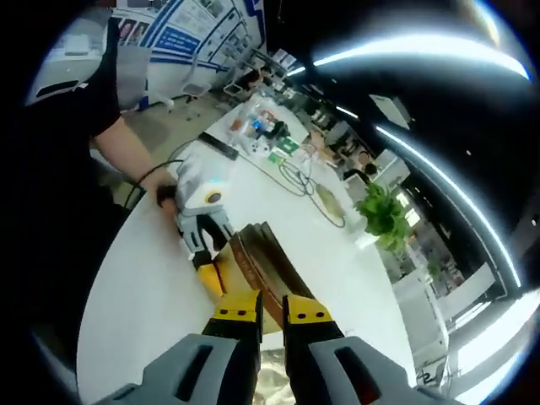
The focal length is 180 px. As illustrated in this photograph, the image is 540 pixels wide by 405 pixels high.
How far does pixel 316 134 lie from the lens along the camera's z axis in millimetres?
1529

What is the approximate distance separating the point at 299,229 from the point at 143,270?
47.3cm

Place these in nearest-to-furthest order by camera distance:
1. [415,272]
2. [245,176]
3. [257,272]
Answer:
[257,272] < [245,176] < [415,272]

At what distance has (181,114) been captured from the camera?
2.336m

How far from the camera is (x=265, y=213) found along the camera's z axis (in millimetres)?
526

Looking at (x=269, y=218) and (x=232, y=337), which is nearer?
(x=232, y=337)

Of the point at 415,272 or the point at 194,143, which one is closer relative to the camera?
the point at 194,143

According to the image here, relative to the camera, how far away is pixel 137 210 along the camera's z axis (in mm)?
256

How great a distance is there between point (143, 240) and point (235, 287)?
18.2cm

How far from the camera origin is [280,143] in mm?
765

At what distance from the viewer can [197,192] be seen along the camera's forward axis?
0.220m

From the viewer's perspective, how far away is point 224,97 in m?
4.248

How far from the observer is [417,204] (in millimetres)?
4220

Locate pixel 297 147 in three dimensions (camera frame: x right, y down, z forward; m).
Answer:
(0.085, -0.276, 0.773)

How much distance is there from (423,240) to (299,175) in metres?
5.105

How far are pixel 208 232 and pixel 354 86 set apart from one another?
16.135ft

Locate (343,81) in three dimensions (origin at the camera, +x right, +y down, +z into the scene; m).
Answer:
(1.750, -3.410, 3.678)

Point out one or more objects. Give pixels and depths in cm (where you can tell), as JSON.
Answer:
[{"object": "box", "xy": [262, 266], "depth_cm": 17.6}, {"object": "mask", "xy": [274, 371]}]
